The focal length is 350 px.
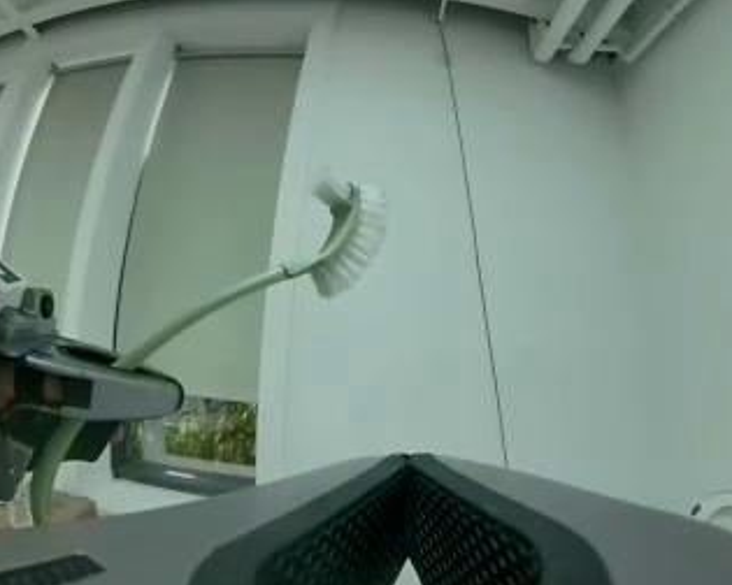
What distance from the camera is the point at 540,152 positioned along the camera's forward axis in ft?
4.36

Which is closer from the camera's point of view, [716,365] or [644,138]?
[716,365]

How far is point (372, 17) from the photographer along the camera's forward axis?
4.769ft

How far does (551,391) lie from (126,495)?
1.75m

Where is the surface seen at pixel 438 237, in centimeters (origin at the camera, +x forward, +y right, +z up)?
(125.8, 26.1, 20.0)

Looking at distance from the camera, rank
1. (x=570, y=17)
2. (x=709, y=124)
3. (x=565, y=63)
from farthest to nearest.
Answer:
1. (x=565, y=63)
2. (x=570, y=17)
3. (x=709, y=124)

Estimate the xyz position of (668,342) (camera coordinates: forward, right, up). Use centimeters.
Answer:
(111.8, 122.0, -21.2)

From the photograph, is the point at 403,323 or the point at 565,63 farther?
the point at 565,63

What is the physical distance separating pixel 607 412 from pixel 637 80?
155.4 cm

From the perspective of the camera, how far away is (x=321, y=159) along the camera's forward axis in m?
1.31

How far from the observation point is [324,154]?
1.31 metres

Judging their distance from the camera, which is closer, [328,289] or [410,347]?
[328,289]

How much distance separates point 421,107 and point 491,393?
1.17 m

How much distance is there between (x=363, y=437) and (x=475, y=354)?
0.48 m

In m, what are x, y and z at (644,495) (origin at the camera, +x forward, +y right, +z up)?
(1.082, 1.142, -0.876)

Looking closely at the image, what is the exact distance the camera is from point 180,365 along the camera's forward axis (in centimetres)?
130.6

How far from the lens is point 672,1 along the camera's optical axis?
0.88 metres

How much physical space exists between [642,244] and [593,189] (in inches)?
13.27

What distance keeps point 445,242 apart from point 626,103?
124.6 cm

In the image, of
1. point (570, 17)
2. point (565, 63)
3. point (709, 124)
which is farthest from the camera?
point (565, 63)

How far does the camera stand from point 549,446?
1127 mm

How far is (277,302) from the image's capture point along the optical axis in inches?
47.77

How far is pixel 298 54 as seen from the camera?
1537 millimetres
